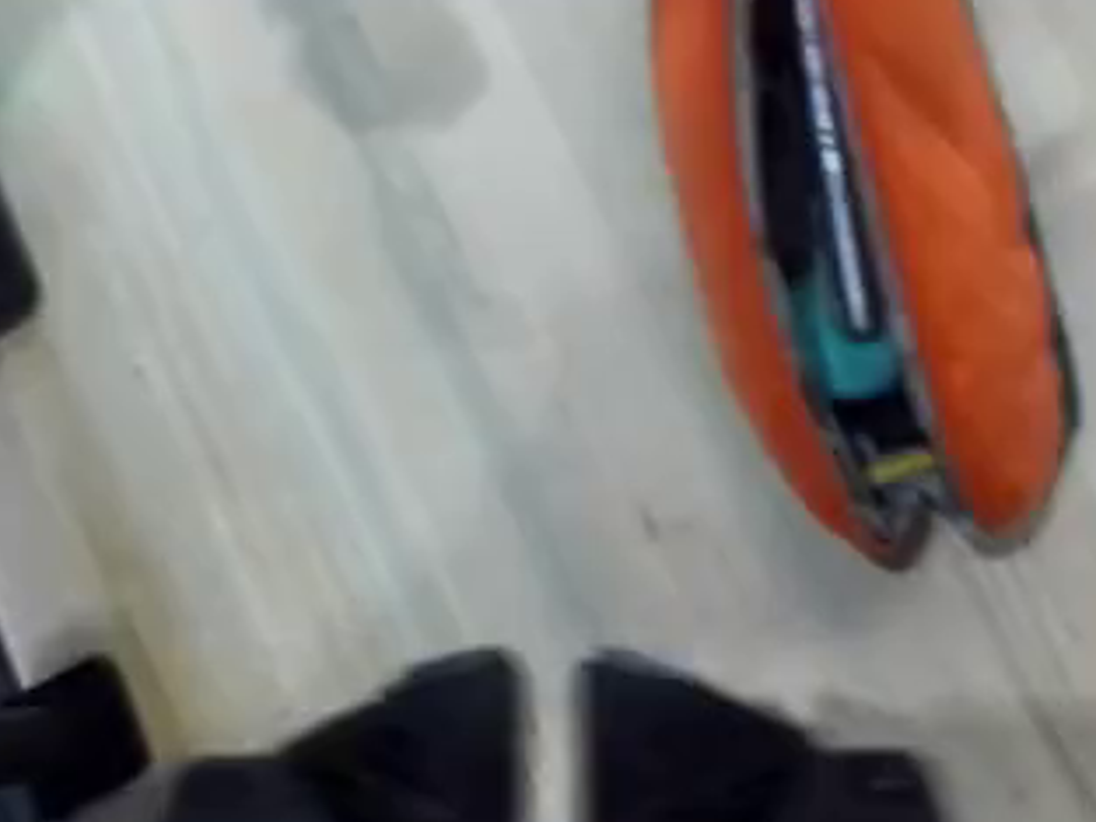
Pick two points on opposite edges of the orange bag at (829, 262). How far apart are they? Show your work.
True span ~ 8.0 cm
Opposite edges: (706, 295), (1028, 210)
Span in the image = sqrt((1028 - 706)**2 + (295 - 210)**2) = 333 px
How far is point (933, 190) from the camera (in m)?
0.303
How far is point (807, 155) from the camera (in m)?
0.350
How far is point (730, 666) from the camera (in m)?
0.393
